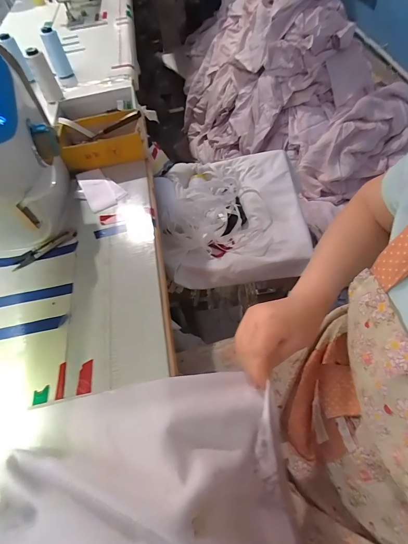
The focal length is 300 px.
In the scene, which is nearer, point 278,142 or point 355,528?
point 355,528

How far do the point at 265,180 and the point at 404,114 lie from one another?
0.963 m

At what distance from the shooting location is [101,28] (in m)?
1.093

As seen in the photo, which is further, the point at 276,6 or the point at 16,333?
the point at 276,6

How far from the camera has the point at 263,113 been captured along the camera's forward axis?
3.969 feet

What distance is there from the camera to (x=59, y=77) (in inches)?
33.28

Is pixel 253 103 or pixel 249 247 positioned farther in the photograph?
pixel 253 103

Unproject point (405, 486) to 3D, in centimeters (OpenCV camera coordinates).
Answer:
(16.7, 17.8, 25.1)

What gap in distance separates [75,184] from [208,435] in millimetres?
477

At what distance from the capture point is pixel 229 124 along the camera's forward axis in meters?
1.357

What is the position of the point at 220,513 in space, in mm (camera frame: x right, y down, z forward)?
(16, 231, 290)

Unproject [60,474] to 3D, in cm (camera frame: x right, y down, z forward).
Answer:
(-13.3, 18.8, 28.1)

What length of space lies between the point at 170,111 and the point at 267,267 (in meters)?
1.883

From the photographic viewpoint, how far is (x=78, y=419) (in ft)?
1.027

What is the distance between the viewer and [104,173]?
0.540 m

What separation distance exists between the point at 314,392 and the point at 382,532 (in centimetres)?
15.9

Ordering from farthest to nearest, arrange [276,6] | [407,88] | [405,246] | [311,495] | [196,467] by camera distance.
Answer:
1. [407,88]
2. [276,6]
3. [311,495]
4. [196,467]
5. [405,246]

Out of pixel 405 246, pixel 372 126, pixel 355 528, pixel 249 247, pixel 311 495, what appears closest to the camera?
pixel 405 246

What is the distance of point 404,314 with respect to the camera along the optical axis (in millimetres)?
252

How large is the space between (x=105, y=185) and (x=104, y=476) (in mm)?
423

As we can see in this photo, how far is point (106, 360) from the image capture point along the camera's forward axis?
1.169ft

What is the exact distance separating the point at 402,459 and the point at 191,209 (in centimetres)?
63.7

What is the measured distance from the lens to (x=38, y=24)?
1.245 m
